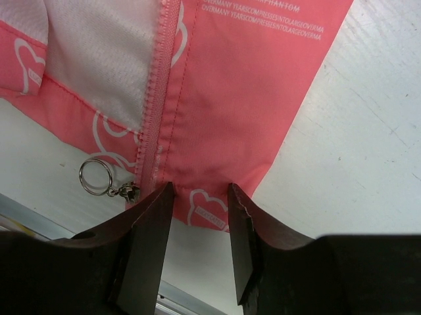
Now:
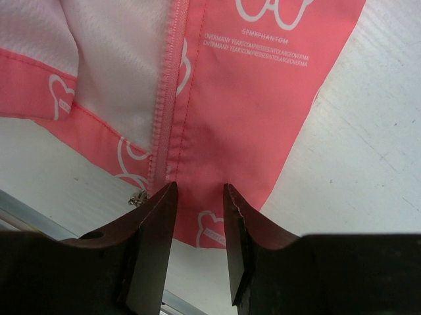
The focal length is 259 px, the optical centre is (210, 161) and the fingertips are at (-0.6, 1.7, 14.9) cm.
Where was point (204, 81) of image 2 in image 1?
[202, 51]
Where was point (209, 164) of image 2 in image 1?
[205, 142]
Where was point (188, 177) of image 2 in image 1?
[181, 158]
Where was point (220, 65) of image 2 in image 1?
[220, 33]
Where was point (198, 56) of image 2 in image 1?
[195, 23]
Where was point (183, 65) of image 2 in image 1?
[179, 33]
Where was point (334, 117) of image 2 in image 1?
[343, 89]
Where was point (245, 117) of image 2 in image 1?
[245, 93]
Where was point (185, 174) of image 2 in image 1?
[177, 154]
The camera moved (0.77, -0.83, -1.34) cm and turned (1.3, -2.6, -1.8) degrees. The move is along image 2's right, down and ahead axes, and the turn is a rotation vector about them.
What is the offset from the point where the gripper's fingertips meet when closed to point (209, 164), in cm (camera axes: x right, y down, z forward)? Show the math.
In image 1: (205, 142)
Lens distortion: small
Without the rotation = (205, 142) rotated by (-1.3, 2.6, 1.8) degrees = (217, 148)
Shift in y = 148 - 164 = -16 px
Pixels from centre = 148 - 161 = -13 px
Depth = (focal length * move down - pixels from centre * move ahead) / shift = (259 * (-0.83) - (-13) * (-1.34)) / (-16) = (-214.97 - 17.42) / (-16) = -232.39 / (-16) = 14.5 cm
Right of the camera = (x - centre x) * depth / focal length = (209 - 210) * 14.5 / 259 = -0.1 cm
Down from the camera = (y - centre y) * depth / focal length = (164 - 161) * 14.5 / 259 = 0.2 cm
From the fingertips = (right, down, depth) - fingertips = (-0.1, 0.2, 14.5) - (-0.6, 1.7, 14.9) = (0.5, -1.5, -0.4) cm
If I closed now, would that point be between the fingertips? maybe
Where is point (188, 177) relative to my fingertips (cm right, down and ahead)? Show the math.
In image 1: (181, 158)
Lens distortion: small
Without the rotation = (181, 158) rotated by (-1.3, 2.6, 1.8) degrees = (193, 163)
Shift in y = 163 - 177 = -14 px
Pixels from centre = 163 - 161 = 2 px
Depth = (focal length * move down - pixels from centre * move ahead) / shift = (259 * (-0.83) - 2 * (-1.34)) / (-14) = (-214.97 - (-2.68)) / (-14) = -212.29 / (-14) = 15.2 cm
Right of the camera = (x - centre x) * depth / focal length = (188 - 210) * 15.2 / 259 = -1.3 cm
Down from the camera = (y - centre y) * depth / focal length = (177 - 161) * 15.2 / 259 = 0.9 cm
From the fingertips = (right, down, depth) - fingertips = (-1.3, 0.9, 15.2) - (-0.6, 1.7, 14.9) = (-0.7, -0.8, 0.3) cm
If I closed now, would that point be between the fingertips? maybe
